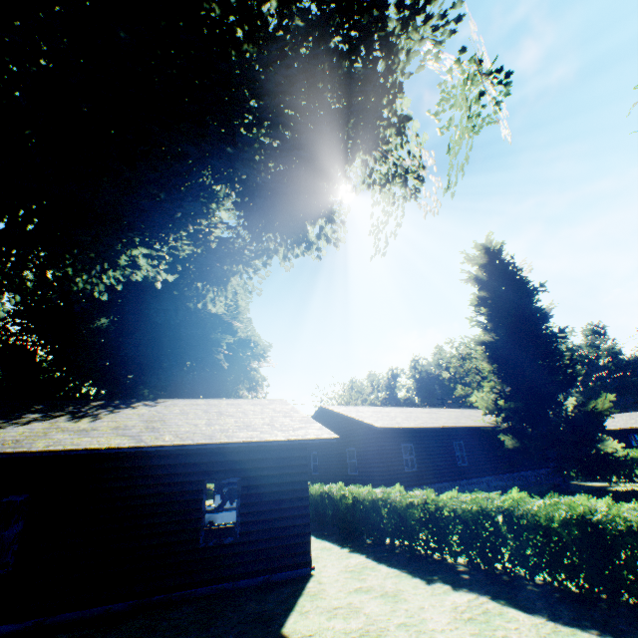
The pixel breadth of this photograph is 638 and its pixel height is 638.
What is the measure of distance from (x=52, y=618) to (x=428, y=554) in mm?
9941

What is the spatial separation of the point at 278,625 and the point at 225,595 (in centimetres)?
243

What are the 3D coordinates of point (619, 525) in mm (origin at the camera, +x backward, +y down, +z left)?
(-6195, 4017, -5837)

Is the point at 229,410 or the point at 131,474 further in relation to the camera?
the point at 229,410

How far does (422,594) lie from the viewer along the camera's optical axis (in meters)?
7.38

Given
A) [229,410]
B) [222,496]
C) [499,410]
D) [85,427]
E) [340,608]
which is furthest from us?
[499,410]

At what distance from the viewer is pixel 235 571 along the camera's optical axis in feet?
28.0

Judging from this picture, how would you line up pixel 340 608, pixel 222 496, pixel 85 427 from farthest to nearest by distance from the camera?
pixel 222 496, pixel 85 427, pixel 340 608

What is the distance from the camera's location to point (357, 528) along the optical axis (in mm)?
12484

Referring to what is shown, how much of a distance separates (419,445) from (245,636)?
17122mm

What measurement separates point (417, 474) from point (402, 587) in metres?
13.3

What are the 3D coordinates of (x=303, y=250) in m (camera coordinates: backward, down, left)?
(-10.77, -2.30, 0.52)

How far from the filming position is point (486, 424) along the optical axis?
78.5 ft

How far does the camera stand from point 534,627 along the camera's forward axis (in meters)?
5.74

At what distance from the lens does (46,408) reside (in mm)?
11234

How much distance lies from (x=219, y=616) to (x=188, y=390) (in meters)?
28.6

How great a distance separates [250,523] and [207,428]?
2967mm

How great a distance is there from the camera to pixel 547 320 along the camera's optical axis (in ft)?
83.8

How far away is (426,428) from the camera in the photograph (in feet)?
66.5

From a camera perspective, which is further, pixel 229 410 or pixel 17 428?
pixel 229 410

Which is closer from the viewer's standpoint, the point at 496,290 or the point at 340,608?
the point at 340,608

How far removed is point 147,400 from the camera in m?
13.8

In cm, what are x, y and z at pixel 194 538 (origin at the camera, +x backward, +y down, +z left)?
(-852, 587, 331)
